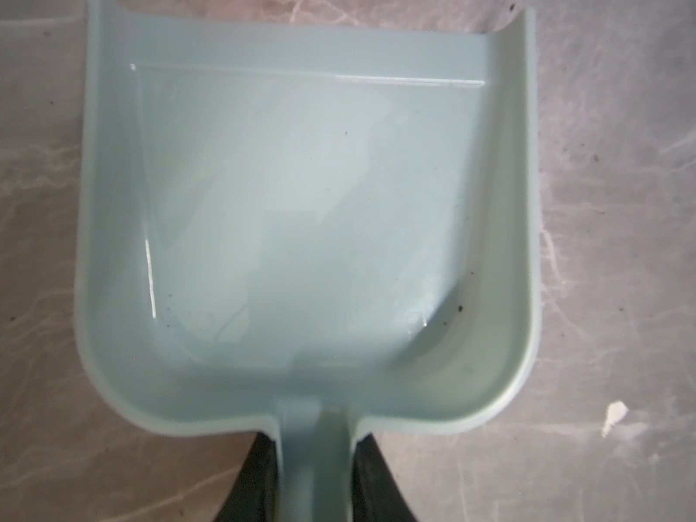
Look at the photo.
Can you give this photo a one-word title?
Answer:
Dustpan
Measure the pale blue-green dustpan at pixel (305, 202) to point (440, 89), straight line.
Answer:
5.8 centimeters.
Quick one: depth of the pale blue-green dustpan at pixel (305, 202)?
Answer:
9.5 centimeters.
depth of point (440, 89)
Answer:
10.2 centimeters.
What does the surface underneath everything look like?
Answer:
Greyish-brown, marble-patterned surface
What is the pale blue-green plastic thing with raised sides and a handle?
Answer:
It is a dustpan.
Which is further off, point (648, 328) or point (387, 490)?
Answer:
Point (648, 328).
